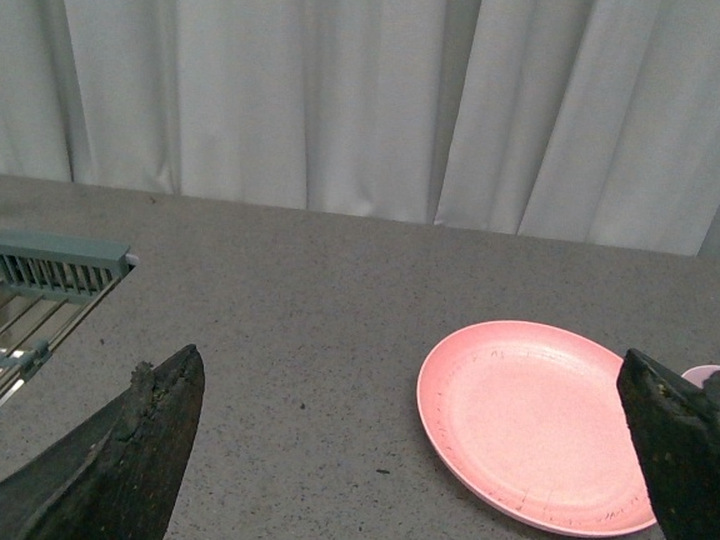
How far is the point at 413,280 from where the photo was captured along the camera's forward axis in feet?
2.11

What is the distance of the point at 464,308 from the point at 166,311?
346mm

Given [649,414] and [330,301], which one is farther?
[330,301]

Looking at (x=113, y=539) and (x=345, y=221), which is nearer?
(x=113, y=539)

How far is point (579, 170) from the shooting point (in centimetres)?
67.8

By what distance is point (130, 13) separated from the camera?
68.0 centimetres

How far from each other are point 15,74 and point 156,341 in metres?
0.53

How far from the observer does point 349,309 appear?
1.923ft

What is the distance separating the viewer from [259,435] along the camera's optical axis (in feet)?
1.40

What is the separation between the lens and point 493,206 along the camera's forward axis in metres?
0.74

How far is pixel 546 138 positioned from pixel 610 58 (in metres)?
0.12

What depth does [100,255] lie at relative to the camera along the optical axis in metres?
0.65

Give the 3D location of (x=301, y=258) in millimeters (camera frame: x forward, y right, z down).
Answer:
(681, -79, -16)

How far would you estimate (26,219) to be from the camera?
0.74m

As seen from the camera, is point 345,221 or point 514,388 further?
point 345,221

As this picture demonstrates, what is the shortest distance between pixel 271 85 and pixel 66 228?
364mm

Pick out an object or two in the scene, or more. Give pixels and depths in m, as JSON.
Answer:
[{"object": "plate", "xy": [530, 420], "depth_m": 0.448}, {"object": "teal clip", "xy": [55, 265], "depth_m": 0.663}]

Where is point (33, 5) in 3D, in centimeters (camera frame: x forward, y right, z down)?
(70.3, -46.3, -37.4)
